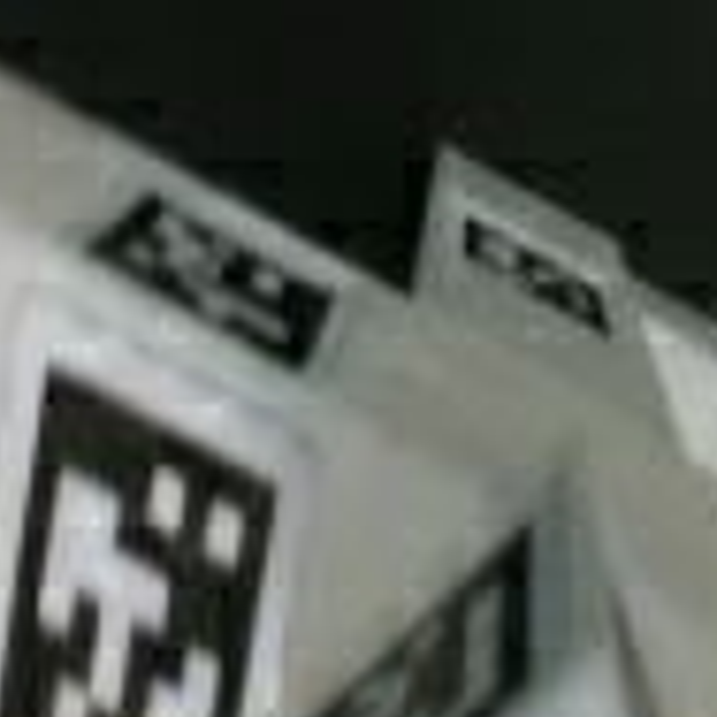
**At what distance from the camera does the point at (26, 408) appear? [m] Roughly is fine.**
I'd estimate 0.10 metres.

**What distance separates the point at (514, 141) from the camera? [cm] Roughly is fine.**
19 centimetres, roughly.

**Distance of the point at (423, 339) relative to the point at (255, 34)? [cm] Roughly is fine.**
I'd say 9 centimetres.

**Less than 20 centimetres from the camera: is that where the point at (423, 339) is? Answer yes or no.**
Yes

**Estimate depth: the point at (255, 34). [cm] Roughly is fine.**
20 centimetres or so.

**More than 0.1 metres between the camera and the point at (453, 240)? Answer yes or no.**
Yes

